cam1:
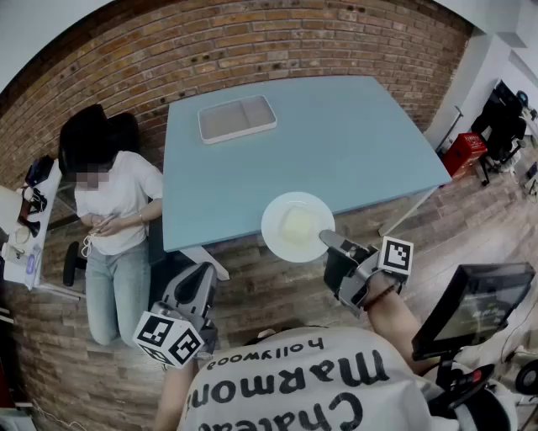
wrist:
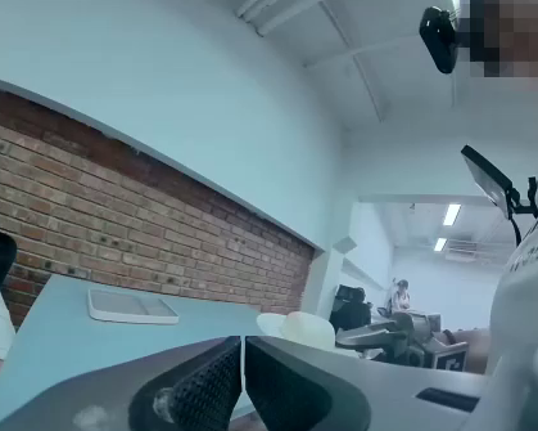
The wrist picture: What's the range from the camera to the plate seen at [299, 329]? about 0.8 feet
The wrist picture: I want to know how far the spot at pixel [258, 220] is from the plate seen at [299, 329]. about 4.2 feet
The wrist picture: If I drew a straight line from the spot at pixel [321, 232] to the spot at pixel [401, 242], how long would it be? about 14.0 feet
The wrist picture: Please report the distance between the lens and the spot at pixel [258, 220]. about 5.0 feet
